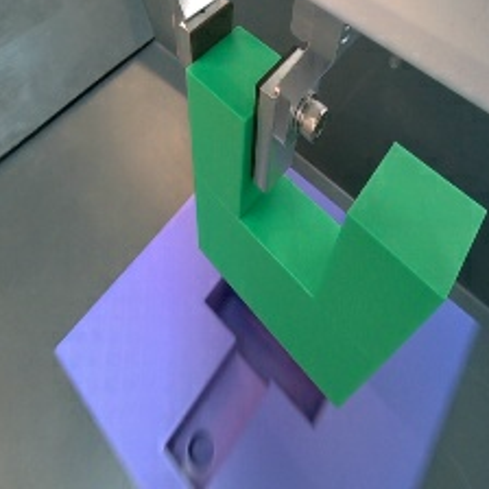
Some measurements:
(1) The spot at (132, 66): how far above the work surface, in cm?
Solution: 0.0
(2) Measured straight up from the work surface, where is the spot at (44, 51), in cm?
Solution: 4.3
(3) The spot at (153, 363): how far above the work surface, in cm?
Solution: 5.4
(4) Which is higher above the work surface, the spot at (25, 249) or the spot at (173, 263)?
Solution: spot at (173, 263)
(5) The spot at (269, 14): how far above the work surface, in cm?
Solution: 9.9
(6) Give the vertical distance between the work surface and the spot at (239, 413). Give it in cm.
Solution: 3.4
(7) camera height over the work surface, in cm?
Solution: 30.6
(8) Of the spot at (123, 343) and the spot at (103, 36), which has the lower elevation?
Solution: spot at (103, 36)
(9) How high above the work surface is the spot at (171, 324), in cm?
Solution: 5.4
